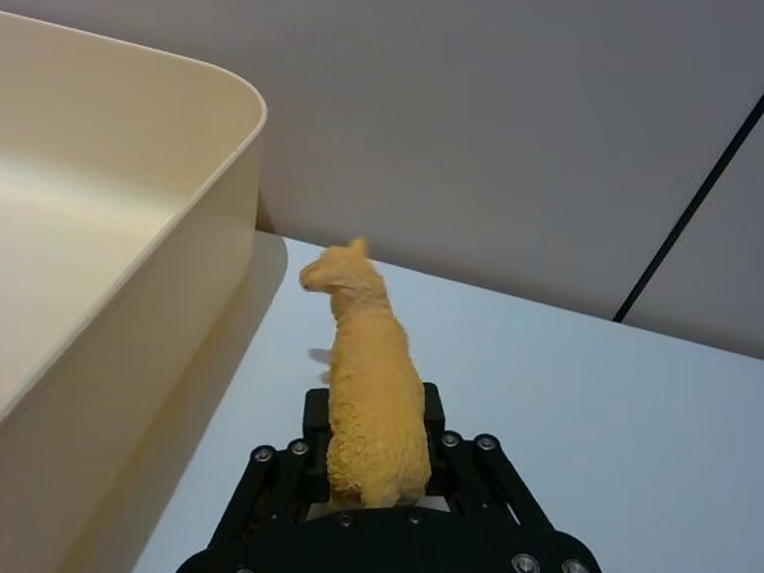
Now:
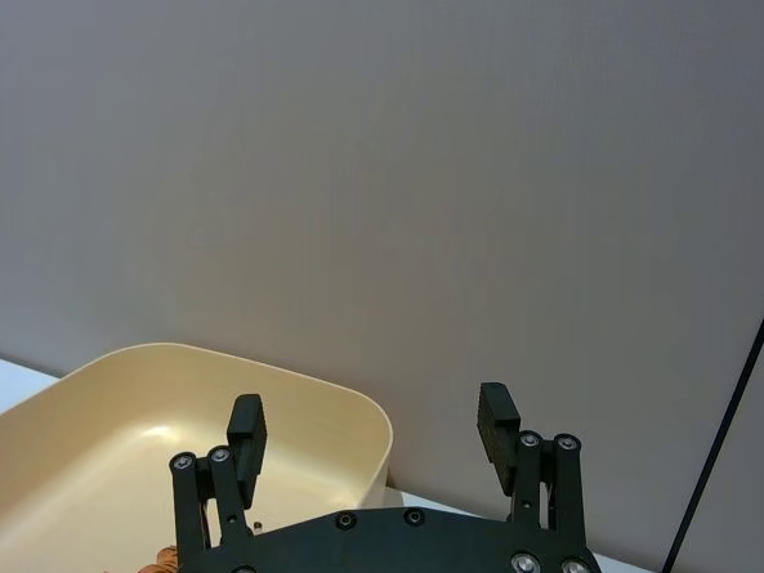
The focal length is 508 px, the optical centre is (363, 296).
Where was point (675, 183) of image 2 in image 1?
out of view
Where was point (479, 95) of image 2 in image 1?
out of view
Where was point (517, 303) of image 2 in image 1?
out of view
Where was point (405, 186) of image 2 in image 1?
out of view
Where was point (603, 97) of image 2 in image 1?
out of view
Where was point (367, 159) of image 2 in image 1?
out of view
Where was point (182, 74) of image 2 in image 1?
out of view
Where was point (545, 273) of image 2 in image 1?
out of view
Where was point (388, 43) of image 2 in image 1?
out of view
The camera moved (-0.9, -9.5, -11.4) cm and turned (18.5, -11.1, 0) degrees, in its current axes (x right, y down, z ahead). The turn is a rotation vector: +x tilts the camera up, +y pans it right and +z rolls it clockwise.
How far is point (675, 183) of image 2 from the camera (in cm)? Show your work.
Match in image 1: out of view, so can't triangulate
Estimated depth ≈ 26.0 cm
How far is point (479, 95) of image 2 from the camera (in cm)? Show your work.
Match in image 1: out of view, so can't triangulate
Estimated depth ≈ 27.6 cm
